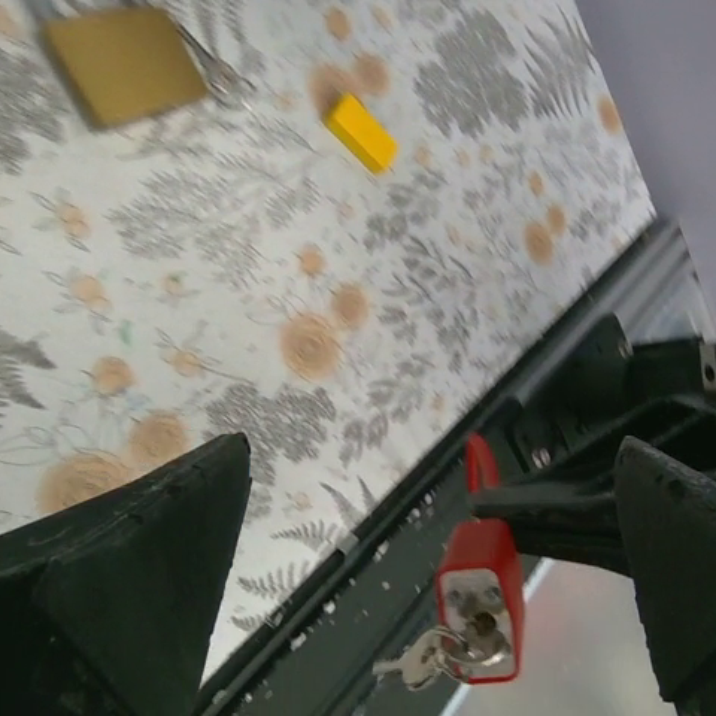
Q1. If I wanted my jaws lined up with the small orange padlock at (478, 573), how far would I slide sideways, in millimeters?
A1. right 13 millimeters

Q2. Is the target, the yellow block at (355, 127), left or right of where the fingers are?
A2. left

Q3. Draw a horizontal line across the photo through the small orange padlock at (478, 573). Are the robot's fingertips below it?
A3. no

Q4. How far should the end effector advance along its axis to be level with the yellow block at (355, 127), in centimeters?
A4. 31.1 centimeters

